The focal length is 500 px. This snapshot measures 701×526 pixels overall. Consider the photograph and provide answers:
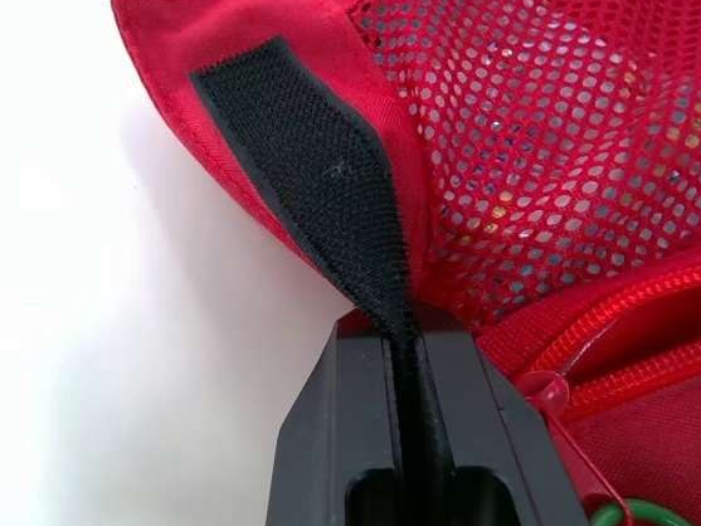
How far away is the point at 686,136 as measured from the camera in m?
0.115

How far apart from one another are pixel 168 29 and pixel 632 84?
11.3cm

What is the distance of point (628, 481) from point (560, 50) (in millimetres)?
98

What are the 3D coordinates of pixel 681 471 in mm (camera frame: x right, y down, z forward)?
(61, 38, 90)

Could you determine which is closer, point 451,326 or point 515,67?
point 451,326

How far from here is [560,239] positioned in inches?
3.98

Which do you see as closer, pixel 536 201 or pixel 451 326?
pixel 451 326

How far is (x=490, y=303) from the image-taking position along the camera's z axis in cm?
9.6

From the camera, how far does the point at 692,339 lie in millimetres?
98

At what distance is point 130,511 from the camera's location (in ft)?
0.313

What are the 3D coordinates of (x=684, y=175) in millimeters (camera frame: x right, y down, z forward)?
(75, -20, 111)

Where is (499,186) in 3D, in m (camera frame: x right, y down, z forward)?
(0.032, -0.016, 0.107)

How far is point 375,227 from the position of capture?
88 millimetres

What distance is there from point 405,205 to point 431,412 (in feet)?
0.158

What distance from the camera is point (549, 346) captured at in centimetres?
8.7

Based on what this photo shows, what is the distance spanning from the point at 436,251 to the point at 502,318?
0.72 inches

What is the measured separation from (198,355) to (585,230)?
0.086 m

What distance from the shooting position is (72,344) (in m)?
0.108

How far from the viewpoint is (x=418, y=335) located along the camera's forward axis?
0.071 metres

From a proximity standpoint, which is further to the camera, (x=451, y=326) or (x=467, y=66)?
(x=467, y=66)
